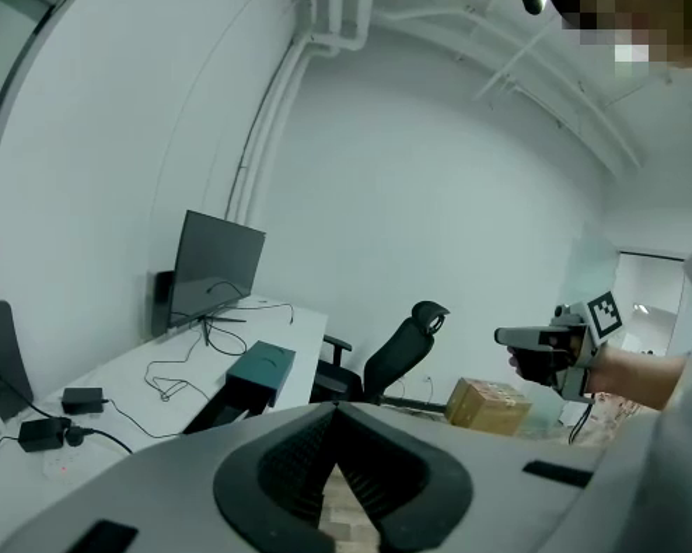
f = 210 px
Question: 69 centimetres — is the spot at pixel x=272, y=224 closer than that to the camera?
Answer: No

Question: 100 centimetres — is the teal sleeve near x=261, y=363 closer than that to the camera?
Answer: Yes

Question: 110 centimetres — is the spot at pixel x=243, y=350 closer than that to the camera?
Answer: Yes

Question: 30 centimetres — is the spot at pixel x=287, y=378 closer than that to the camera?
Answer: No

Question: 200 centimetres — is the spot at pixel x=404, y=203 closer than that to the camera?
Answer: Yes

